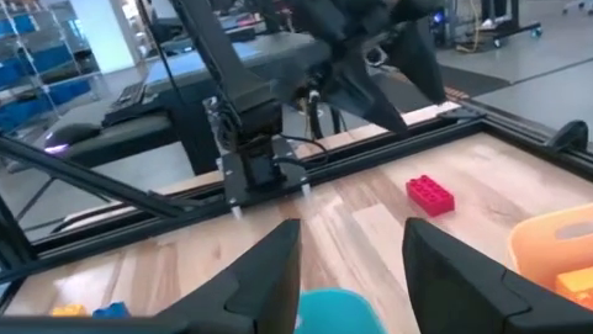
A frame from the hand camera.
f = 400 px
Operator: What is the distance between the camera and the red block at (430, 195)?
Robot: 0.47 m
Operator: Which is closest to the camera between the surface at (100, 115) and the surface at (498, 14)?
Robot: The surface at (100, 115)
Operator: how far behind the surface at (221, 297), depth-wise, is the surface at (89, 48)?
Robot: 4.69 m
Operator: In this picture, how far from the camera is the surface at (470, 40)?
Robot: 4.38 m
